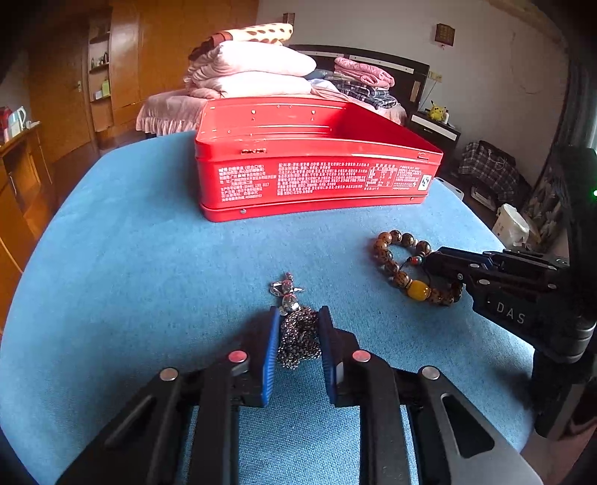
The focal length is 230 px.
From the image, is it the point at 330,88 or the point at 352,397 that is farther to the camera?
the point at 330,88

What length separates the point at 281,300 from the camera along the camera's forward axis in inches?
5.33

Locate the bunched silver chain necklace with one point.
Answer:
[296,332]

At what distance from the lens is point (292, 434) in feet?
0.272

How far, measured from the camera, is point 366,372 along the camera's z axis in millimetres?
66

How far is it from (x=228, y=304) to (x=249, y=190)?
0.087 m

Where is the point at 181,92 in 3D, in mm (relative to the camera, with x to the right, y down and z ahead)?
(-809, -1116, 1134)

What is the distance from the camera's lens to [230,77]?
32.32 inches

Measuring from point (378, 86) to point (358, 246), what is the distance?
5.777 ft

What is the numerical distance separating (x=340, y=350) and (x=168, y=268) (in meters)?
0.125

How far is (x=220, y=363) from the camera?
0.070m

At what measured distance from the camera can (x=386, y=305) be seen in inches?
5.47

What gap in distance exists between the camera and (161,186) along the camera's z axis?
212 millimetres

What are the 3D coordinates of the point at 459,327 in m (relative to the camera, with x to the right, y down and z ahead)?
(0.115, 0.052, 0.129)

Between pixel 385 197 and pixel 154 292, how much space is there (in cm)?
21.8

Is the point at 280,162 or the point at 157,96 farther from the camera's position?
the point at 157,96

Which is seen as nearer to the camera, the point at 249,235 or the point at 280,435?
the point at 280,435

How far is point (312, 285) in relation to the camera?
145 millimetres
